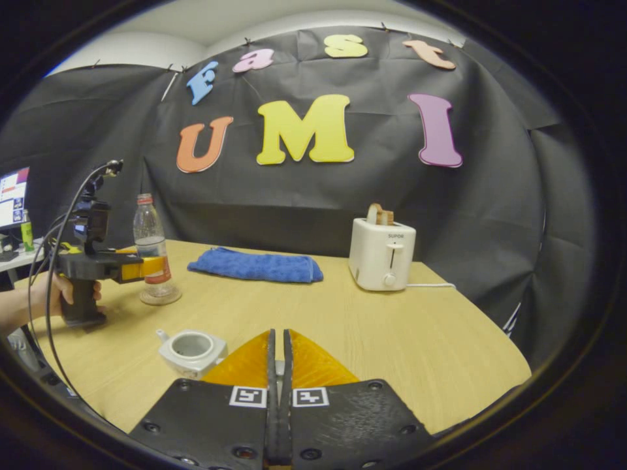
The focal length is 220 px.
Find the distance between point (361, 279) and point (351, 231). Use millimeters. Roughly is fine. Tell me briefly. About 284 mm, straight-line.
closer to camera: point (262, 162) or point (335, 294)? Tell me briefly. Point (335, 294) is nearer the lens.
Please compare point (376, 339) and point (351, 231) and say which is nearer to the camera. Tell me briefly. Point (376, 339) sits closer.
Which is the closer of the two, point (215, 118) or point (361, 279)? Tell me briefly. Pretty sure it's point (361, 279).
Please tell me the depth of point (206, 336) as seen from the camera. Use millimeters. Roughly is fine. Tell me briefly. Close to 170 mm.
Say how far point (206, 336) is from point (376, 339). Use millimeters. Roughly is fine. Tell me briefly. About 247 mm apart.
